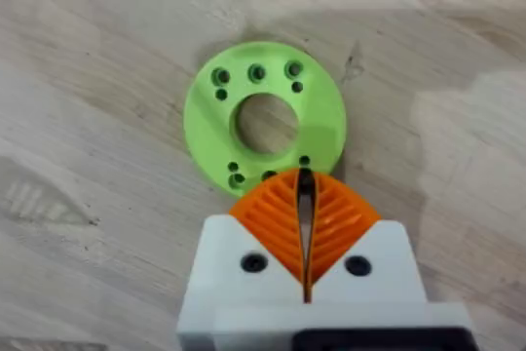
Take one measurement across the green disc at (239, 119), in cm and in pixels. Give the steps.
Real span ≈ 9.1 cm
Opposite edges: (185, 134), (339, 93)
Span in the image = √((339 - 185)² + (134 - 93)²) = 159 px
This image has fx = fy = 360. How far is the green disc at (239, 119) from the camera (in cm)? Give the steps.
Depth = focal length · real span / span in the image = 360 · 9.1 / 159 = 20.6 cm
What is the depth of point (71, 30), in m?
0.20
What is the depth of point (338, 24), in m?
0.19
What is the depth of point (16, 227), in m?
0.23
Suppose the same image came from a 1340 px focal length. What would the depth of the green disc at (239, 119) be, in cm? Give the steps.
Depth = focal length · real span / span in the image = 1340 · 9.1 / 159 = 76.7 cm
